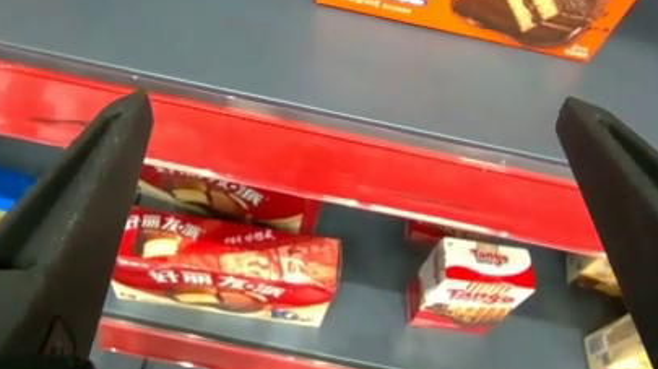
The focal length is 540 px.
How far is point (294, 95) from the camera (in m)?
0.271
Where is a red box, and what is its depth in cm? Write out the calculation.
Pixel: (473, 282)
Opposite edges: (413, 279), (532, 294)
Size in the image = √((532 − 413)² + (294 − 279)²) = 120 px
Real size ≈ 12.9 cm
Depth = focal length × real size ÷ size in the image = 540 × 12.9 ÷ 120 = 58.0 cm
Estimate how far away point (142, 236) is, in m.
0.529
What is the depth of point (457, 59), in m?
0.311
